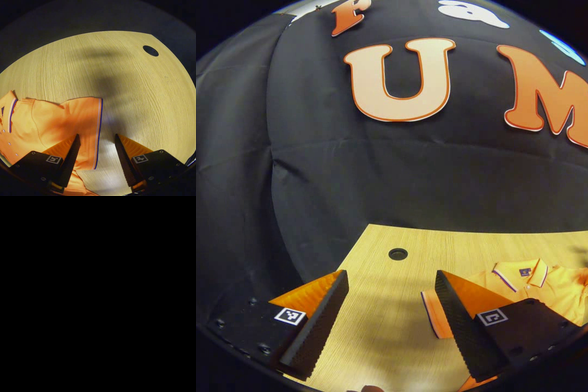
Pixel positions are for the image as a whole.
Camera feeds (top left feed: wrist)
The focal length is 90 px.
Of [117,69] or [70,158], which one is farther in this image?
[117,69]

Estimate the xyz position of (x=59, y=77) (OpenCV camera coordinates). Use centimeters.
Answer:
(-7.6, -4.6, 16.0)

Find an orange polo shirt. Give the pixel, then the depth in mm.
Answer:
[43,122], 137 mm

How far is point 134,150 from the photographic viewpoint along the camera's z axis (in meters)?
0.082

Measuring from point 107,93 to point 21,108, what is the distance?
0.192m

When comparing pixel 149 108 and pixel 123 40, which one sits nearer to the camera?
pixel 149 108

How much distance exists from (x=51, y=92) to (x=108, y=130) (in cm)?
13.3

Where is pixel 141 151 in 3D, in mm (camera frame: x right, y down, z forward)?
(54, 72, 76)

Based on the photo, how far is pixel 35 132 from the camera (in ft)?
0.433

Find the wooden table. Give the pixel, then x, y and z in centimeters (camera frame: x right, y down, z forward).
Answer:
(138, 95), at (7.4, -0.6, 14.7)

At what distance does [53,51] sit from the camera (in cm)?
18.1

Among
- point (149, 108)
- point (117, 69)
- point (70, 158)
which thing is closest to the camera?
point (70, 158)

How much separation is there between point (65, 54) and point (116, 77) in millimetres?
136

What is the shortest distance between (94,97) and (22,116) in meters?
0.168

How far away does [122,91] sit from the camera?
150 millimetres

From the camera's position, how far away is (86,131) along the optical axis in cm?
13.3

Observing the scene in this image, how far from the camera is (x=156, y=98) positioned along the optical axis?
0.477ft

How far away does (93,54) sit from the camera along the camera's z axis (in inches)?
6.78

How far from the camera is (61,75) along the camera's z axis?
16.0 centimetres

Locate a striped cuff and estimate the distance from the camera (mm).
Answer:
(99, 128), 135 mm
